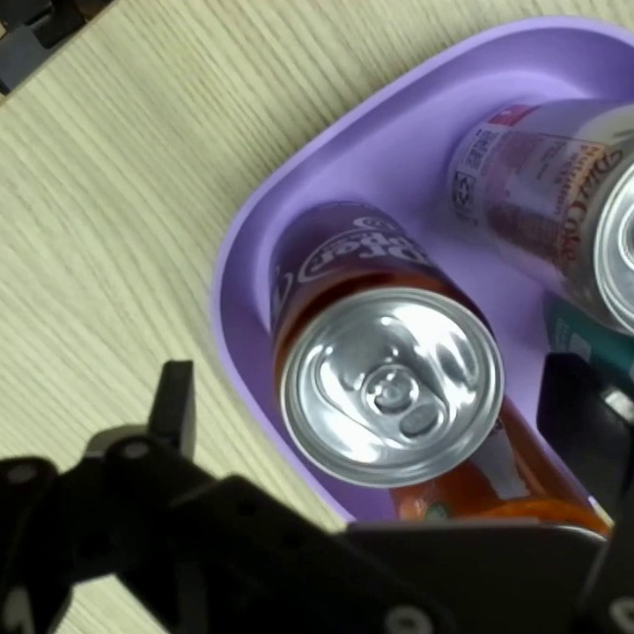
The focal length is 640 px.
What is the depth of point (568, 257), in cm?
15.4
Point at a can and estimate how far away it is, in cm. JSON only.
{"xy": [630, 199], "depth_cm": 14.3}
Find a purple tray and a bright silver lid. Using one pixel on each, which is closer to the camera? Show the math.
Purple tray: at (544, 58), depth ≈ 22.2 cm
Bright silver lid: at (392, 379), depth ≈ 14.9 cm
Depths: 14.9 < 22.2
Closer: bright silver lid
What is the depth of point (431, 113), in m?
0.24
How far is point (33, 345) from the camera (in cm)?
26.8
